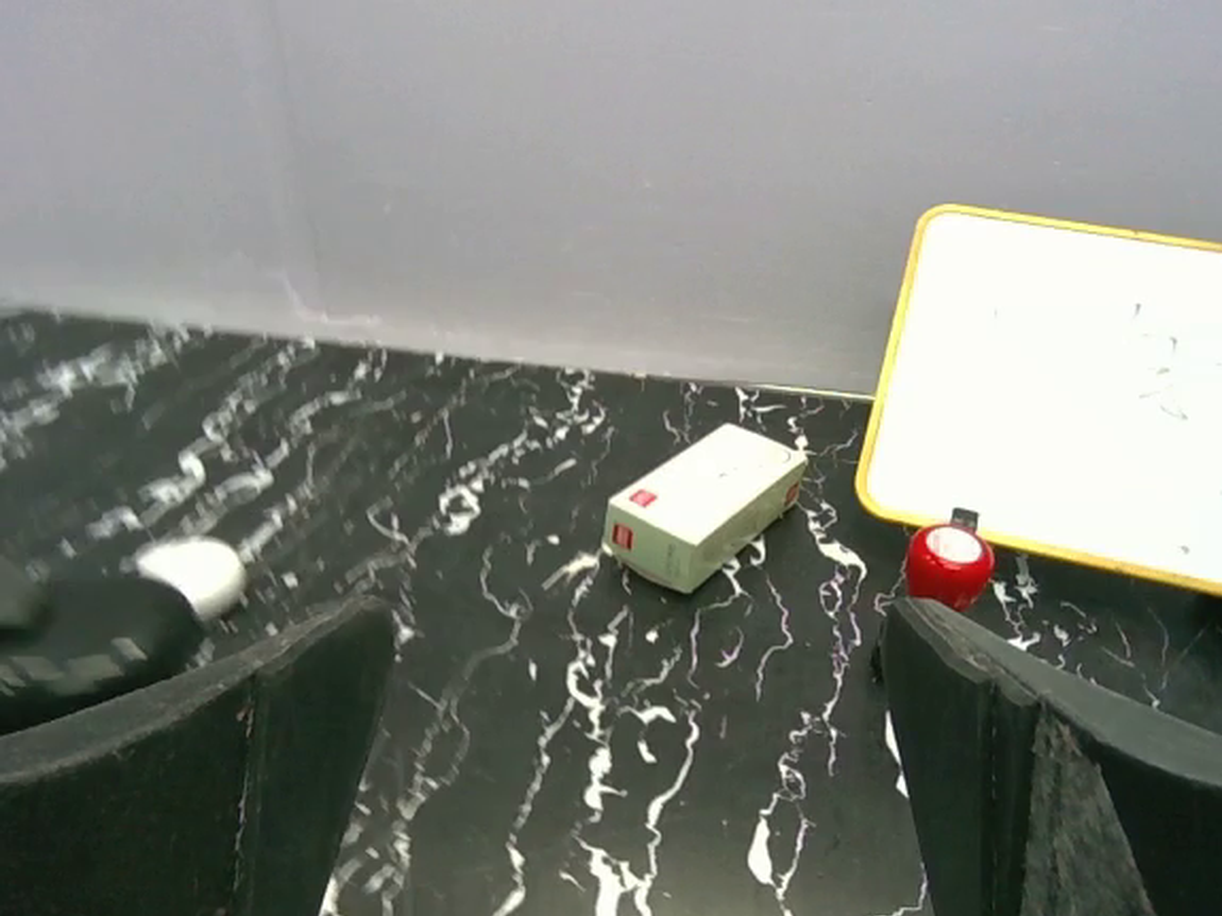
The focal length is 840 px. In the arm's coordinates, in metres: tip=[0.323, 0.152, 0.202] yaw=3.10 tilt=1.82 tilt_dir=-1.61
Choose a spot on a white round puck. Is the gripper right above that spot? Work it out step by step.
White round puck: pixel (200, 568)
Where the gripper would land: below the image
Offset right in the image ≈ -0.218 m
Offset up in the image ≈ 0.209 m
Image right, in the arm's axes = (cos(yaw), sin(yaw)) = (cos(3.10), sin(3.10)) = (-0.999, 0.042)
Image up, in the arm's axes = (-sin(yaw), cos(yaw)) = (-0.042, -0.999)
Move = offset right · image right + offset up · image up = -0.218 · (-0.999, 0.042) + 0.209 · (-0.042, -0.999) = (0.209, -0.218) m
New position = tip + move = (0.323, 0.152) + (0.209, -0.218) = (0.532, -0.066) m
Distance to move = √(0.209² + (-0.218)²) = 0.302 m
Lined up (within 0.02 m)? 0.302 ≥ 0.02, so no
